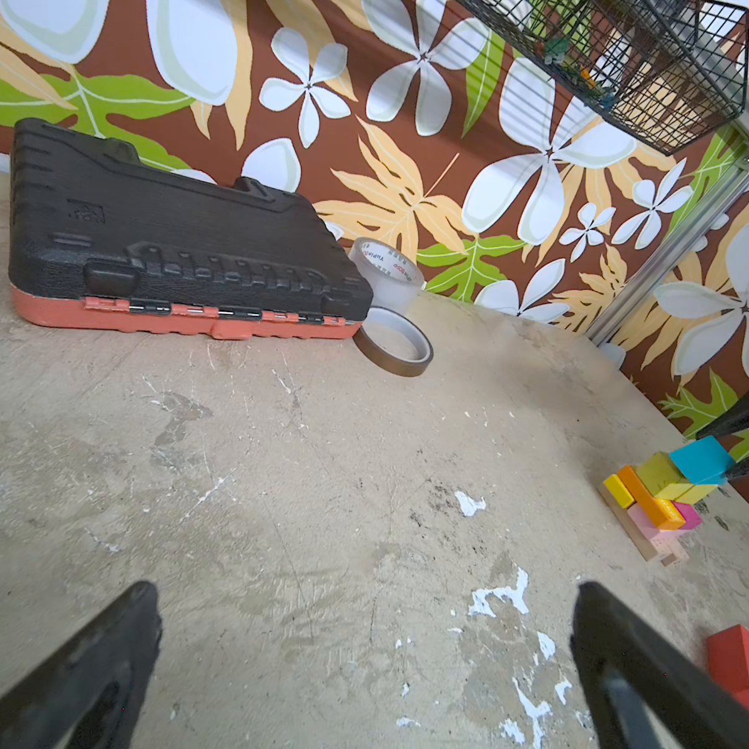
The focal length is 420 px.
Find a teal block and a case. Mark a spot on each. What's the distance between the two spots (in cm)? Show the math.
Teal block: pixel (703, 461), depth ≈ 36.1 cm
Case: pixel (141, 248), depth ≈ 27.5 cm
Difference across the image ≈ 46.2 cm
Depth difference = 36.1 − 27.5 = 8.6 cm
Straight-line distance = √(difference across the image² + depth difference²) = √(46.2² + 8.6²) = 47.0 cm
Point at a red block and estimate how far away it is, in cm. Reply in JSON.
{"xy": [732, 651], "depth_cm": 32.2}
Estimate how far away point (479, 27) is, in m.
0.45
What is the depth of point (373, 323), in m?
0.47
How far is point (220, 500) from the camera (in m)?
0.24
